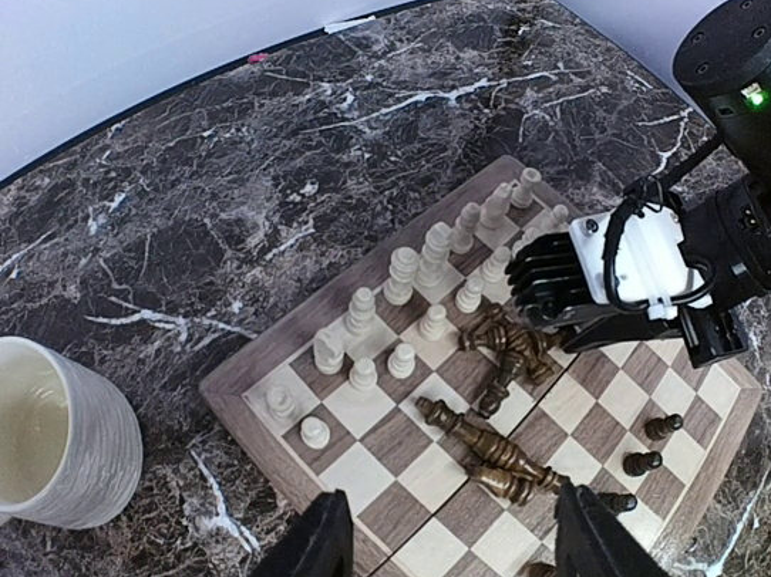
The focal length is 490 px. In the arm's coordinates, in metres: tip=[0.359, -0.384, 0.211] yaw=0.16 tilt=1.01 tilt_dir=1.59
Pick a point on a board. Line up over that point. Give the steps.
Board: pixel (431, 532)
Going straight down, the gripper lands at: (384, 525)
Offset right in the image ≈ 0.026 m
Offset up in the image ≈ -0.003 m
Image right, in the arm's axes = (cos(yaw), sin(yaw)) = (cos(0.16), sin(0.16)) = (0.987, 0.159)
Image up, in the arm's axes = (-sin(yaw), cos(yaw)) = (-0.159, 0.987)
Move = offset right × image right + offset up × image up = 0.026 × (0.987, 0.159) + (-0.003) × (-0.159, 0.987) = (0.026, 0.001) m
Goal = tip + move = (0.359, -0.384) + (0.026, 0.001) = (0.385, -0.383) m
Length of the move = √(0.026² + 0.001²) = 0.026 m
Lined up before the move (within 0.02 m)? 0.026 ≥ 0.02, so no
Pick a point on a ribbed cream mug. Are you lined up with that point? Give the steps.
Ribbed cream mug: pixel (71, 442)
Going straight down, the gripper lands at: (384, 525)
Offset right in the image ≈ -0.152 m
Offset up in the image ≈ 0.015 m
Image right, in the arm's axes = (cos(yaw), sin(yaw)) = (cos(0.16), sin(0.16)) = (0.987, 0.159)
Image up, in the arm's axes = (-sin(yaw), cos(yaw)) = (-0.159, 0.987)
Move = offset right × image right + offset up × image up = -0.152 × (0.987, 0.159) + 0.015 × (-0.159, 0.987) = (-0.152, -0.009) m
Goal = tip + move = (0.359, -0.384) + (-0.152, -0.009) = (0.207, -0.393) m
Length of the move = √((-0.152)² + (-0.009)²) = 0.152 m
Lined up (within 0.02 m)? 0.152 ≥ 0.02, so no
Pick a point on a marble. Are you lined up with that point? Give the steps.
Marble: pixel (160, 243)
Going straight down, the gripper lands at: (384, 525)
Offset right in the image ≈ -0.172 m
Offset up in the image ≈ 0.175 m
Image right, in the arm's axes = (cos(yaw), sin(yaw)) = (cos(0.16), sin(0.16)) = (0.987, 0.159)
Image up, in the arm's axes = (-sin(yaw), cos(yaw)) = (-0.159, 0.987)
Move = offset right × image right + offset up × image up = -0.172 × (0.987, 0.159) + 0.175 × (-0.159, 0.987) = (-0.198, 0.145) m
Goal = tip + move = (0.359, -0.384) + (-0.198, 0.145) = (0.161, -0.239) m
Length of the move = √((-0.198)² + 0.145²) = 0.245 m
Lined up (within 0.02 m)? 0.245 ≥ 0.02, so no
